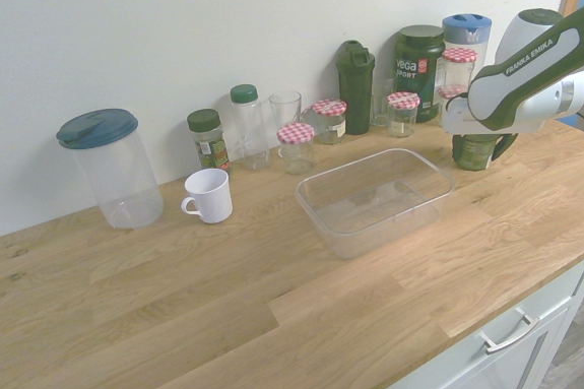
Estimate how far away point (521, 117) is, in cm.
59.5
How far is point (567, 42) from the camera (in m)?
0.462
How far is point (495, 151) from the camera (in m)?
0.888
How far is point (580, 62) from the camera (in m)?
0.457
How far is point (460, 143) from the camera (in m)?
0.844
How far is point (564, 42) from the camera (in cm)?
46.6
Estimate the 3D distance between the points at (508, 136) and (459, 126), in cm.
12.0
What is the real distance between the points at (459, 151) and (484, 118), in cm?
26.3
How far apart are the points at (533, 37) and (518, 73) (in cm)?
12.6
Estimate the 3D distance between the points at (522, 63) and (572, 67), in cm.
6.9
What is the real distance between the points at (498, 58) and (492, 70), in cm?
11.7
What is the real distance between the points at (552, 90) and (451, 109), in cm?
20.7
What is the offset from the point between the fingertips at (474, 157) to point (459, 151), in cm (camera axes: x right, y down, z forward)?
-4.6, -1.0, -3.4
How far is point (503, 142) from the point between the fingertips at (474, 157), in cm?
7.2
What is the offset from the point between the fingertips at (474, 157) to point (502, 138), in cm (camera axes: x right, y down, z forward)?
4.1, -3.7, -4.8
